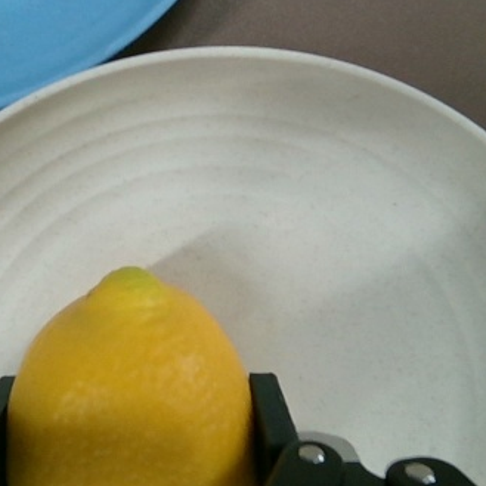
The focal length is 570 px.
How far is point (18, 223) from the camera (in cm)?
16.1
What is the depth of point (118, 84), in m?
0.143
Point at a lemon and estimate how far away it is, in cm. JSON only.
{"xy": [130, 446], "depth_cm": 11.7}
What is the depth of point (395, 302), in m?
0.164
